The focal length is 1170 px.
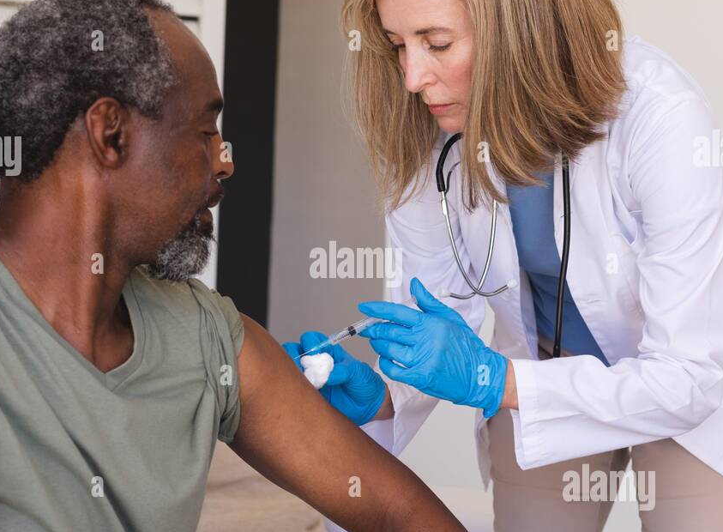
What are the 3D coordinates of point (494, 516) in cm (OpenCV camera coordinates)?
(20, 38, 175)

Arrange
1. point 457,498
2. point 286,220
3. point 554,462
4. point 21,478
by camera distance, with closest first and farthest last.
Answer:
point 21,478 → point 554,462 → point 457,498 → point 286,220

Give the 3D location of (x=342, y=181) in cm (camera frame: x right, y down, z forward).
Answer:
(-7, -29, 403)

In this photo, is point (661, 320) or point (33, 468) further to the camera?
point (661, 320)

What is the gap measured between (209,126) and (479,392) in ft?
1.55

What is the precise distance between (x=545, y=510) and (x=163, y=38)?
0.84 m

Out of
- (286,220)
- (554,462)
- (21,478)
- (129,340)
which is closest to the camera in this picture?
(21,478)

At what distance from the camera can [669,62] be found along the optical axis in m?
1.50

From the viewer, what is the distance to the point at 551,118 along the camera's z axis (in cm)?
146

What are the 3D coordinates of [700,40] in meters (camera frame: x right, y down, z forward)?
(0.78, -0.52, 2.71)

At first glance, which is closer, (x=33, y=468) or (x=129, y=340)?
(x=33, y=468)

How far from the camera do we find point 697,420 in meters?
1.43

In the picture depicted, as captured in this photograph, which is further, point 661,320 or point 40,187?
point 661,320

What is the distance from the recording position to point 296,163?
13.8 ft

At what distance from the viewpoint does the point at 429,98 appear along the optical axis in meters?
1.49

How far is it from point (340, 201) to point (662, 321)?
2681mm

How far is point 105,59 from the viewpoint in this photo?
3.68 ft

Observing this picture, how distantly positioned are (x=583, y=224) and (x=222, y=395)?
0.56 meters

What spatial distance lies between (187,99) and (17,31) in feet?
0.57

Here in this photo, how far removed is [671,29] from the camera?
8.99ft

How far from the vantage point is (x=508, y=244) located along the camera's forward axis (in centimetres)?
160

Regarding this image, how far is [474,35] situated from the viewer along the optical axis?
1428 mm

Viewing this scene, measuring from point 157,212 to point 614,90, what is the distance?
611 mm
